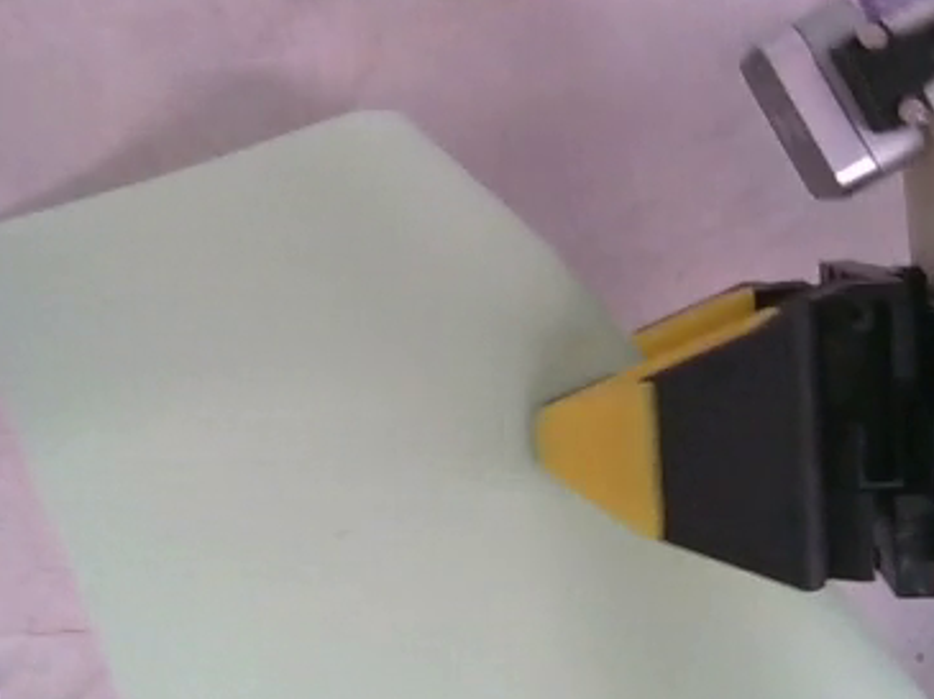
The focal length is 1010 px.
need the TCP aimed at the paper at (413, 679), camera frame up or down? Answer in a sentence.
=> In the wrist camera frame, the gripper points at the paper by going down.
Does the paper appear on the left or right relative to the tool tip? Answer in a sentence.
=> For alignment with the paper, the direction of travel is left.
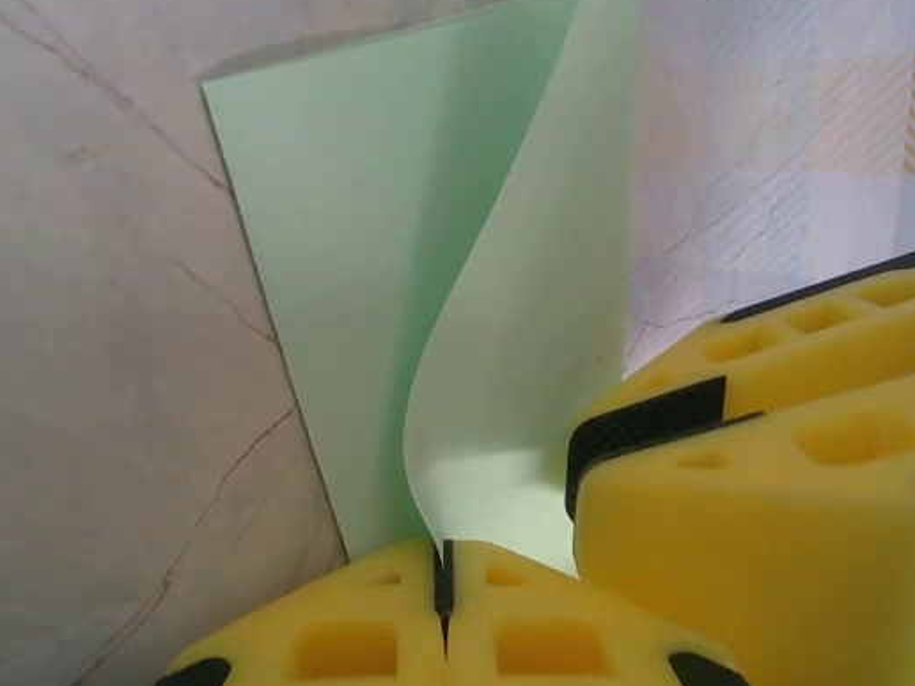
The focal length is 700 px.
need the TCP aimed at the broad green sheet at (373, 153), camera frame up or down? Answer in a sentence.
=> In the wrist camera frame, the gripper points at the broad green sheet at (373, 153) by going up.
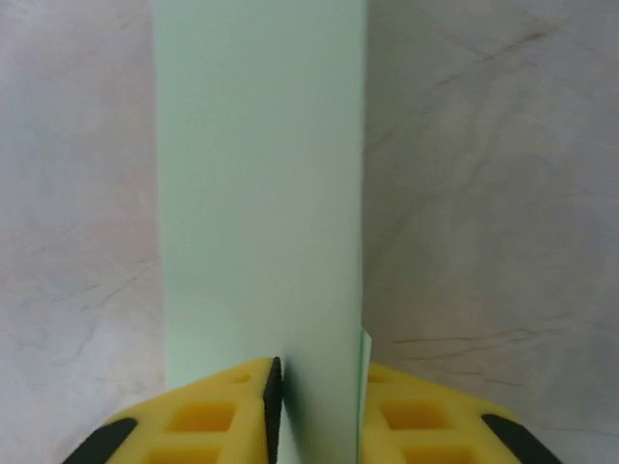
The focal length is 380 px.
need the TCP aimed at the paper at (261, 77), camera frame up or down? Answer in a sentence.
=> In the wrist camera frame, the gripper points at the paper at (261, 77) by going up.
